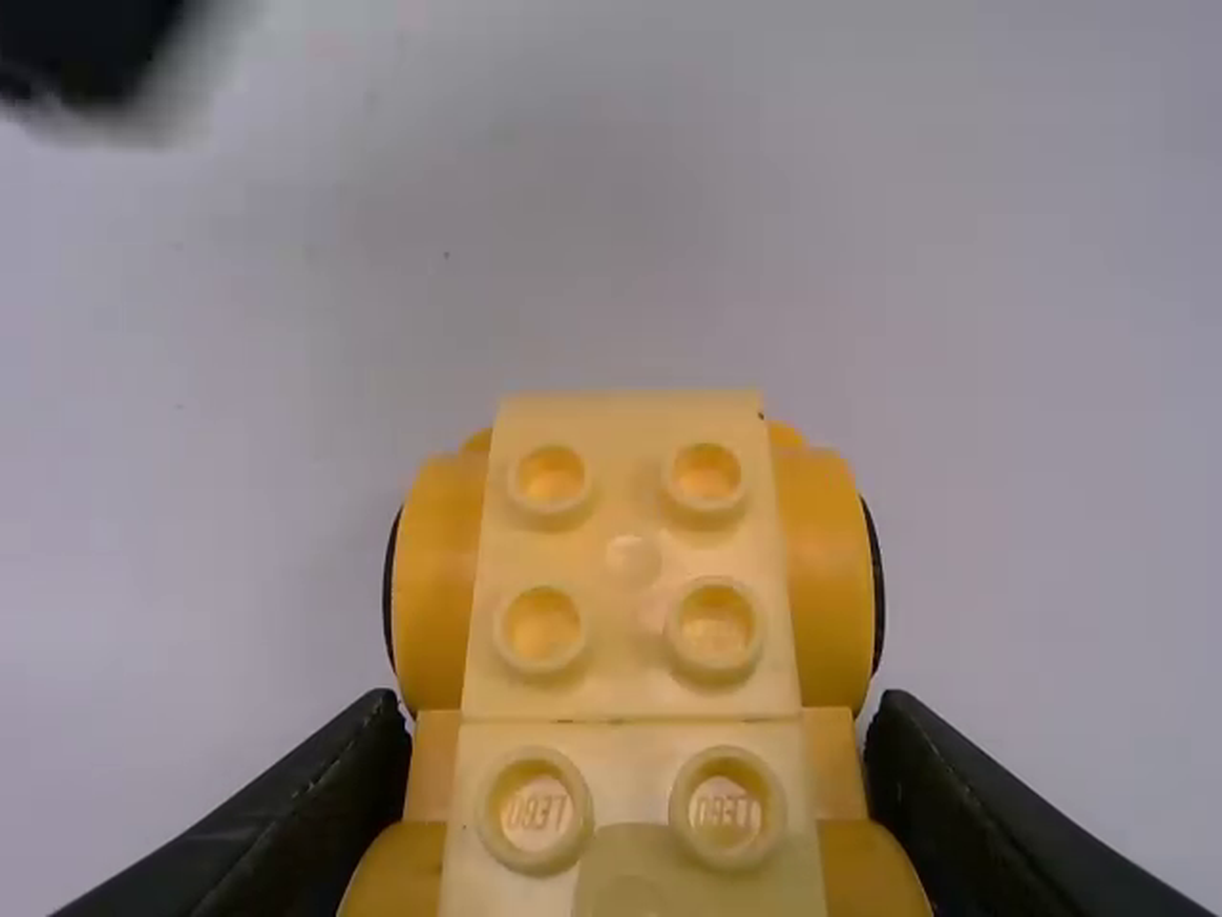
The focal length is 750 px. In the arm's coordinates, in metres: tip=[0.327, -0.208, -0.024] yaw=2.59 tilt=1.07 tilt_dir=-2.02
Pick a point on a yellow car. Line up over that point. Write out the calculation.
Yellow car: at (638, 660)
Spot straight below the gripper: (631, 736)
Gap right in the picture ≈ 0.007 m
Gap up in the picture ≈ -0.002 m
Picture right, in the arm's axes = (cos(yaw), sin(yaw)) = (cos(2.59), sin(2.59)) = (-0.852, 0.524)
Picture up, in the arm's axes = (-sin(yaw), cos(yaw)) = (-0.524, -0.852)
Move = gap right × picture right + gap up × picture up = 0.007 × (-0.852, 0.524) + (-0.002) × (-0.524, -0.852) = (-0.005, 0.005) m
Goal = tip + move = (0.327, -0.208) + (-0.005, 0.005) = (0.322, -0.203) m
Distance to move = √((-0.005)² + 0.005²) = 0.007 m
Lined up already (within 0.02 m)? 0.007 < 0.02, so yes
